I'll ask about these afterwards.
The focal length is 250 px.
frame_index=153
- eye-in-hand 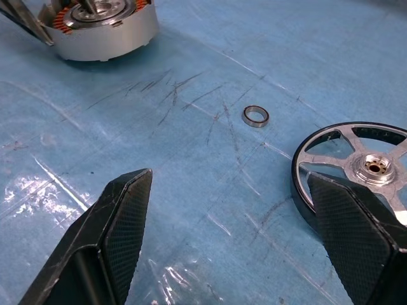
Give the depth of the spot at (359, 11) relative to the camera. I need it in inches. 12.9
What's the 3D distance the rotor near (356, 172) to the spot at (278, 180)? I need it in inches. 1.7
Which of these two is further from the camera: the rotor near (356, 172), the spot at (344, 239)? rotor near (356, 172)
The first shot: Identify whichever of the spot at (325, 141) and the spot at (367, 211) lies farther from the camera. spot at (325, 141)
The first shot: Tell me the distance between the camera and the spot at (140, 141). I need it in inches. 6.5
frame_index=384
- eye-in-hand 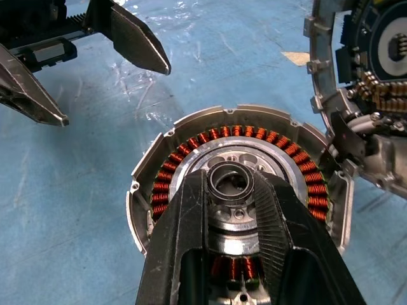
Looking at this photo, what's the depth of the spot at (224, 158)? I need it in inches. 4.6
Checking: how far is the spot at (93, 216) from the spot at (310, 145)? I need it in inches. 4.8
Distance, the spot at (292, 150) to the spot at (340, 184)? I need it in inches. 1.0
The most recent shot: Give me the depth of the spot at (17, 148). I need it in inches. 7.6
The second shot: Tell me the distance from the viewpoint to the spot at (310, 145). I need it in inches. 4.6
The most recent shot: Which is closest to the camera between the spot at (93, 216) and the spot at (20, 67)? spot at (20, 67)
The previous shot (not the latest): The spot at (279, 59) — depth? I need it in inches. 9.4
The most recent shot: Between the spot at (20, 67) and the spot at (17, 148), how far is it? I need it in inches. 4.4
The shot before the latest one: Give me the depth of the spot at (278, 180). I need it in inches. 6.1
